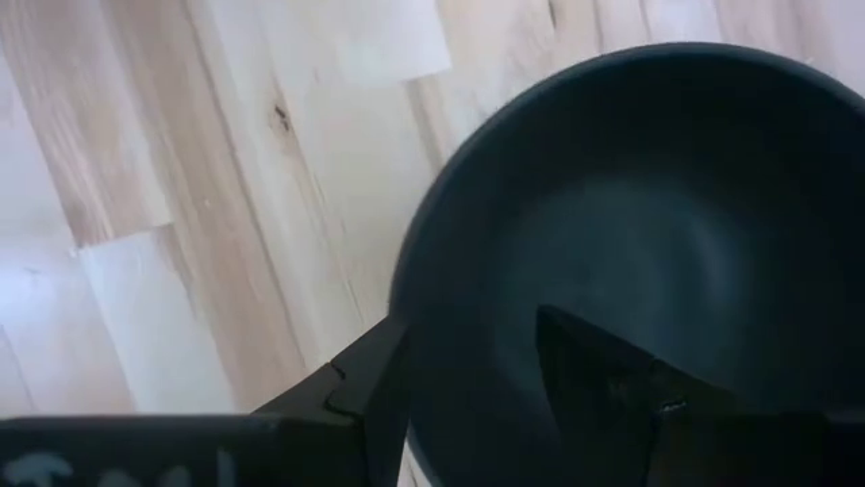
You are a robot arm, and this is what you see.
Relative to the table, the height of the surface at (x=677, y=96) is 5.3 cm.
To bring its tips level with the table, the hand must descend 7.7 cm.
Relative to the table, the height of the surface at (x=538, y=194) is 2.9 cm.
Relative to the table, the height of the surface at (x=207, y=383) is 0.0 cm.
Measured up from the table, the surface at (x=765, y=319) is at 3.4 cm.
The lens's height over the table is 18.4 cm.
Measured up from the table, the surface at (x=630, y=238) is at 2.2 cm.
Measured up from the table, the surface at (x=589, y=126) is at 4.4 cm.
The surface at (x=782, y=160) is 4.7 cm above the table.
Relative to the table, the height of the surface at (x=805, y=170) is 4.9 cm.
